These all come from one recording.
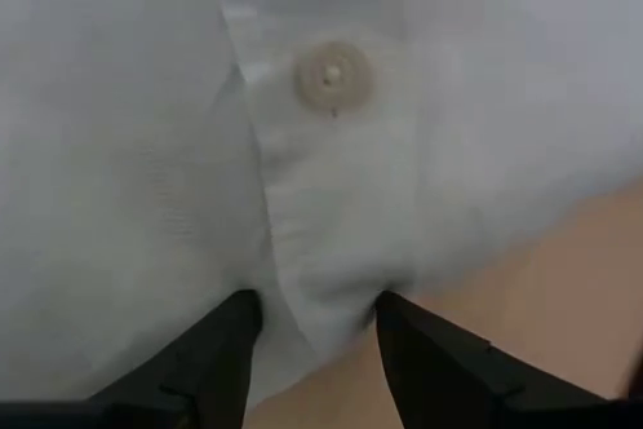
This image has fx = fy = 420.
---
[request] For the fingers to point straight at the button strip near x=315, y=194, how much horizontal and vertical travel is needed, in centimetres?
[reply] left: 0.1 cm, then up: 2.8 cm
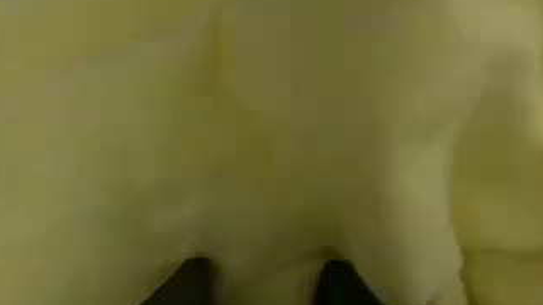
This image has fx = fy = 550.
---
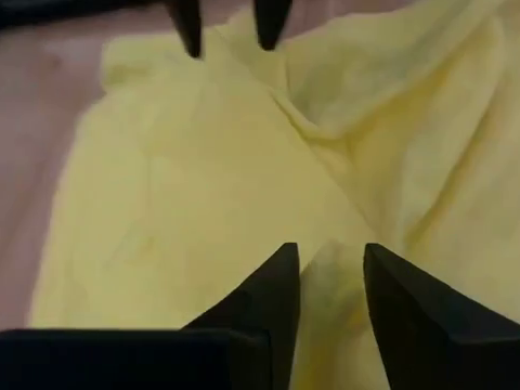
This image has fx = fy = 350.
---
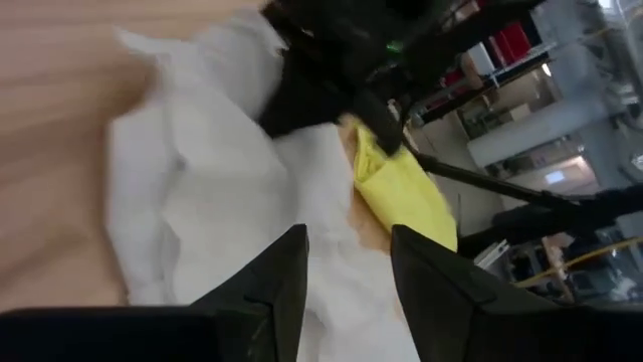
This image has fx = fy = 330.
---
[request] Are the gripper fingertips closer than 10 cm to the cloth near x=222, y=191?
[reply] no
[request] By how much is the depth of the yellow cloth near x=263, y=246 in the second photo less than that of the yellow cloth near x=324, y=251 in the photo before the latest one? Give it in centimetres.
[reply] 5.7 cm
